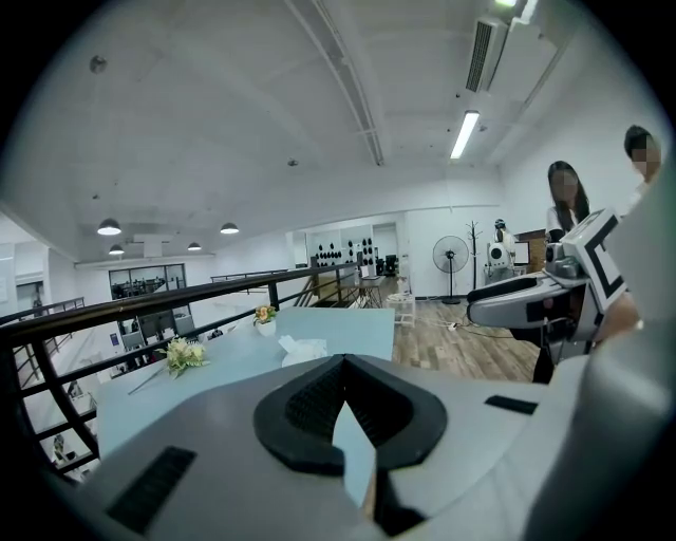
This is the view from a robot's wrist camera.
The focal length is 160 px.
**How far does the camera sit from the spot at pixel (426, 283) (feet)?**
11

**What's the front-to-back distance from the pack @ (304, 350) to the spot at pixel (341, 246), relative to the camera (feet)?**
17

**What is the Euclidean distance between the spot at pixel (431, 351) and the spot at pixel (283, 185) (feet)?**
16

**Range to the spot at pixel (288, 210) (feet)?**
13

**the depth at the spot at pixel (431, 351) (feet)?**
5

